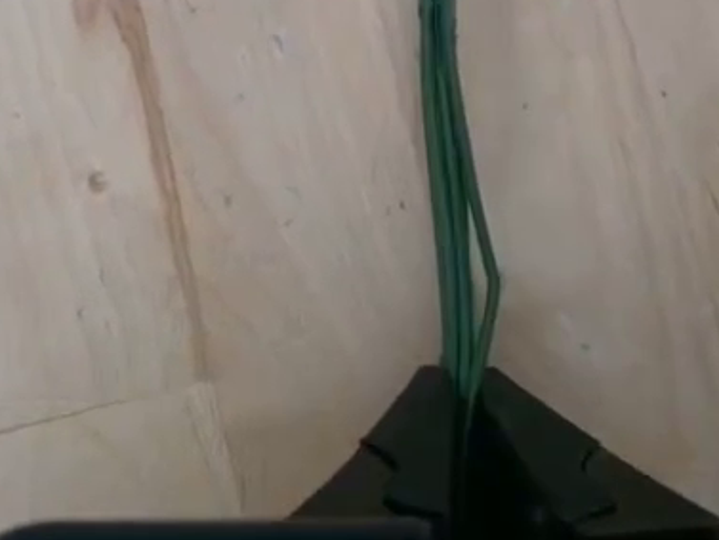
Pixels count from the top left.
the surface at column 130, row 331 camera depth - 0.110 m
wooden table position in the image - column 33, row 228
